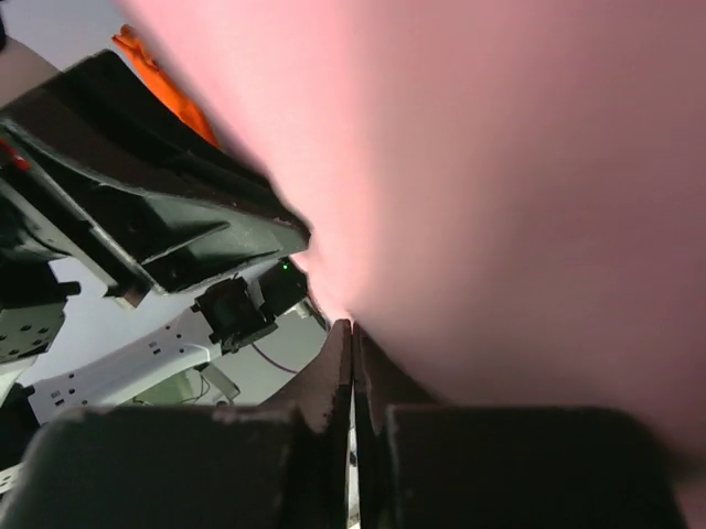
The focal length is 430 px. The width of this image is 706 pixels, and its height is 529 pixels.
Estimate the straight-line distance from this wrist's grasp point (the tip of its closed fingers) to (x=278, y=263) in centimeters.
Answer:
45.1

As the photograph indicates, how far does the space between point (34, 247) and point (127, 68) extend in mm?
93

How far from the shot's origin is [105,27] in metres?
0.570

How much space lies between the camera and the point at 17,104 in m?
0.158

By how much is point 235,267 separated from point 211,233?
0.071 feet

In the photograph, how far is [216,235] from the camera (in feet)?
0.593

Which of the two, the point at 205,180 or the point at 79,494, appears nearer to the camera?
the point at 79,494

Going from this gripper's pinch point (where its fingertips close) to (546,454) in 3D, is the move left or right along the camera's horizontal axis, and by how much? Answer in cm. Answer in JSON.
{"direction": "right", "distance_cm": 1.6}

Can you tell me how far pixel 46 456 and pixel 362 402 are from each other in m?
0.053

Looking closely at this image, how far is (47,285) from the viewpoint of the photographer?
26.6 cm

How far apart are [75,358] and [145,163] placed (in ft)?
2.757

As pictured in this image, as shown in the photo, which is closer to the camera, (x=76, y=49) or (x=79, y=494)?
(x=79, y=494)

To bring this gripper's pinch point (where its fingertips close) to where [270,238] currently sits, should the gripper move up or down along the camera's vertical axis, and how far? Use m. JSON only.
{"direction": "up", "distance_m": 0.032}

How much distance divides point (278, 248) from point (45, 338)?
215 mm

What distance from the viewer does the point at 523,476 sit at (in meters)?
0.031

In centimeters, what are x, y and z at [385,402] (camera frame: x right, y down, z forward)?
(0.5, 2.4, 7.7)

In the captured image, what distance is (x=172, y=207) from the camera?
6.88 inches

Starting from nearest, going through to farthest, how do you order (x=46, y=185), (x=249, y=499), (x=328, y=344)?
(x=249, y=499) → (x=328, y=344) → (x=46, y=185)

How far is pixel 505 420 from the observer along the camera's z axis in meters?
0.034

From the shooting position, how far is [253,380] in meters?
1.176

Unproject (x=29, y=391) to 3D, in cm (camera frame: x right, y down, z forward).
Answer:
(-35.4, 13.2, 46.1)

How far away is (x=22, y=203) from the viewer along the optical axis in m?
0.167

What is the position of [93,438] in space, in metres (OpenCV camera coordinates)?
(-0.020, 0.013, 0.033)

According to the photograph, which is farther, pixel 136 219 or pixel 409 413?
pixel 136 219

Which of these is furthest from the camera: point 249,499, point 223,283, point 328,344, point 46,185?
point 223,283

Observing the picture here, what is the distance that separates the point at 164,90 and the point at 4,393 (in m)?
0.307

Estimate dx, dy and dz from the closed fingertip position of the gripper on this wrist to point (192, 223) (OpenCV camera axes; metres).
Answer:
(-0.066, -0.038, 0.028)
